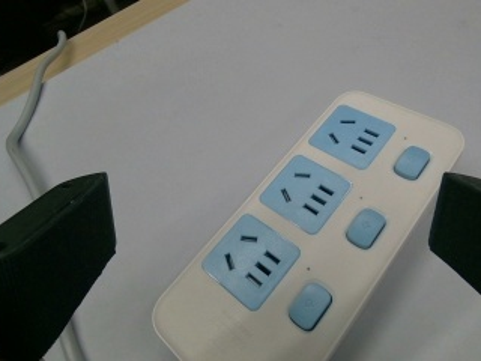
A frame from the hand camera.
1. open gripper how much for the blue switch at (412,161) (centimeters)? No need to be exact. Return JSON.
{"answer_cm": 1}
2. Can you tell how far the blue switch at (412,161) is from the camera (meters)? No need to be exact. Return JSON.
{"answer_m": 0.15}
